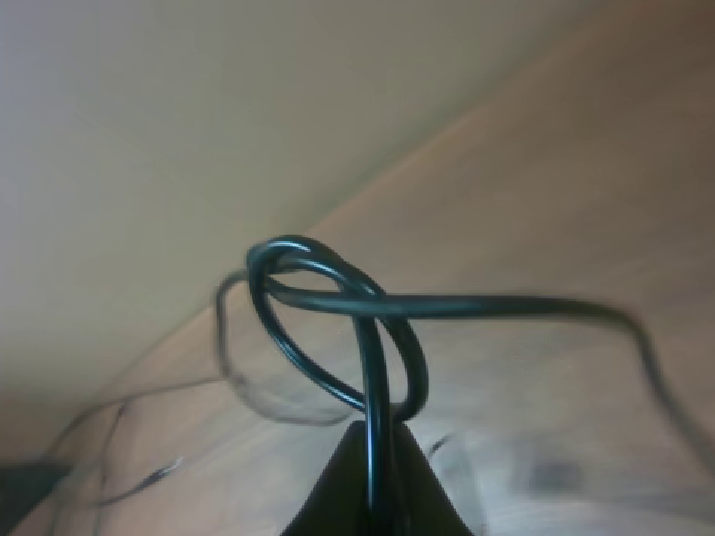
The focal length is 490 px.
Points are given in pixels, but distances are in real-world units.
the spot at pixel x=42, y=46 ↔ the spot at pixel x=273, y=448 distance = 449 mm
the spot at pixel x=657, y=219 ↔ the spot at pixel x=501, y=185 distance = 140 mm
the spot at pixel x=107, y=334 ↔ the spot at pixel x=346, y=466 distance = 918 mm
larger camera distance the spot at pixel x=273, y=448 or the spot at pixel x=513, y=471 = The spot at pixel x=273, y=448
camera-to-spot at pixel x=657, y=219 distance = 311 mm
the spot at pixel x=42, y=46 range from camera = 455 mm
the spot at pixel x=107, y=334 camera distance = 874 mm
